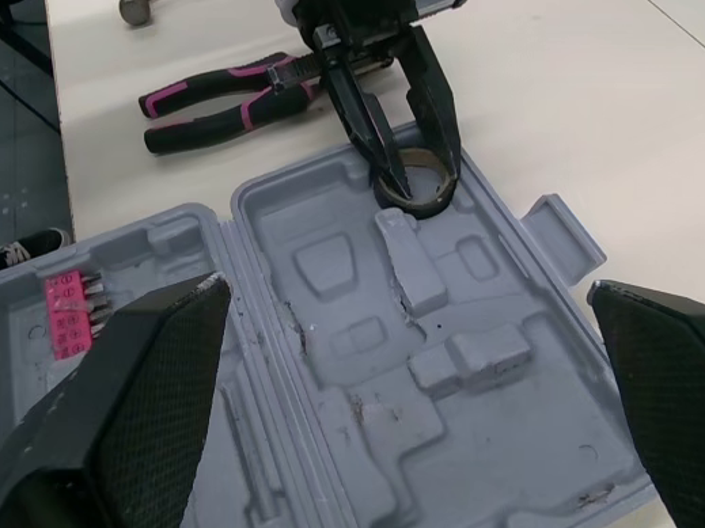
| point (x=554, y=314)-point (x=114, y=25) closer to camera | Point (x=554, y=314) |
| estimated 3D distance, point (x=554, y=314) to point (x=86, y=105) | 313mm |
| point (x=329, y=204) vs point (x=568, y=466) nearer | Point (x=568, y=466) |
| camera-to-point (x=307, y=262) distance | 256mm |
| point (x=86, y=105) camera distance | 347mm |
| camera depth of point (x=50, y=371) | 226mm |
